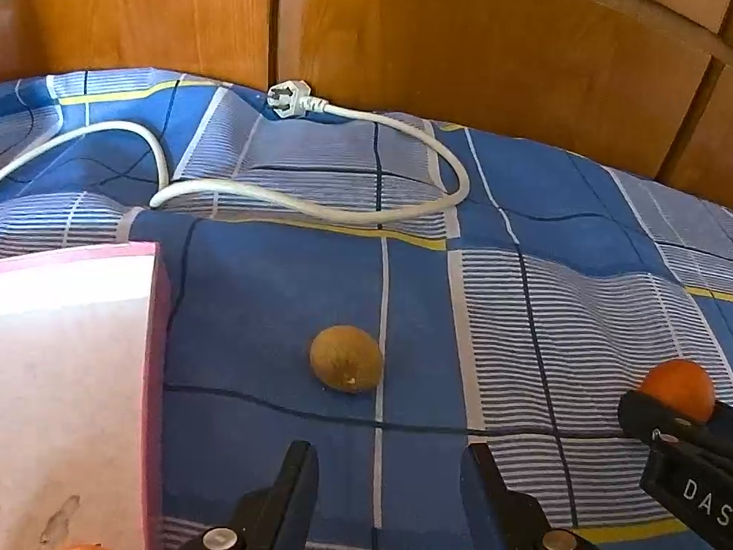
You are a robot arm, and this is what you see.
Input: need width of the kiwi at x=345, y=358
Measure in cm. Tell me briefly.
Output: The breadth of the kiwi at x=345, y=358 is about 2.9 centimetres.
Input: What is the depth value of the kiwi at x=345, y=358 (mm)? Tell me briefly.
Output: In camera coordinates, the kiwi at x=345, y=358 has a depth of 171 millimetres.
